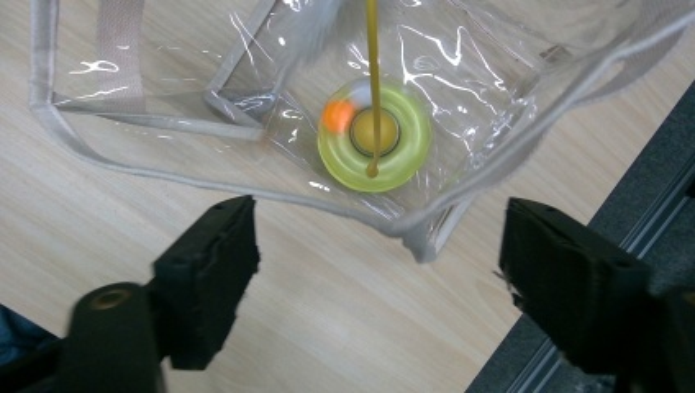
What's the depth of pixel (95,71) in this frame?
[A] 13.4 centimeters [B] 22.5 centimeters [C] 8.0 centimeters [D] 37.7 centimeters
[B]

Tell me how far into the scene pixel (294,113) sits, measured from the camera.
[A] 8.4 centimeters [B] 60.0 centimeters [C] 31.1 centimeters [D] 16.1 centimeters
[C]

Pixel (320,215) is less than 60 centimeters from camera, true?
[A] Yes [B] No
[A]

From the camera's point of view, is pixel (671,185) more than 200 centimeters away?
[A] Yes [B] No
[B]

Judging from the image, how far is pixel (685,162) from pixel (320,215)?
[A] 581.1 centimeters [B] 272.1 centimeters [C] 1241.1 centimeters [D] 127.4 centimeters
[D]

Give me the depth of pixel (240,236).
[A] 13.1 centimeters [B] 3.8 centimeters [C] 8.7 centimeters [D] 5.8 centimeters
[C]

